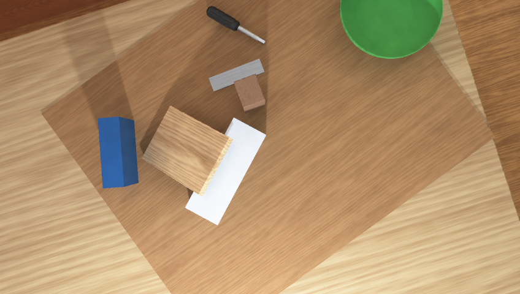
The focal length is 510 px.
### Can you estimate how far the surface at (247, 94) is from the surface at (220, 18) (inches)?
5.6 inches

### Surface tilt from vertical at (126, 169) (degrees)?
0°

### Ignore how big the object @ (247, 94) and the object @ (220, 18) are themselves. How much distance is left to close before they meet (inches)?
2.1 inches

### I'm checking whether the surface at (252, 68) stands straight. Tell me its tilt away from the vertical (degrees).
90°

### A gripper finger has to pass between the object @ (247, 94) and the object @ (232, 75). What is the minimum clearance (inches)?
0.4 inches

